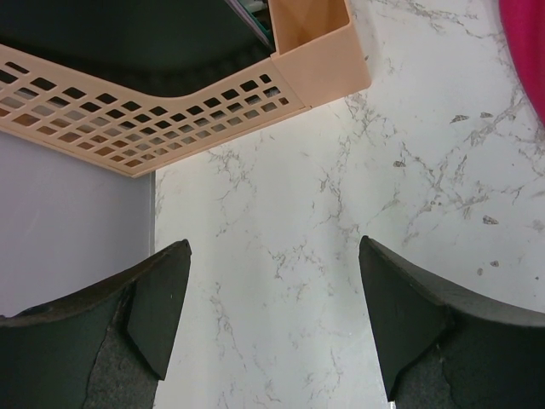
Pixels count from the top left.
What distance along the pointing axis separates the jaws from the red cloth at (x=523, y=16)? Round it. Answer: The red cloth at (x=523, y=16): 8 inches.
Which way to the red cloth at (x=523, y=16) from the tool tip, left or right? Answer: Confirmed: right.
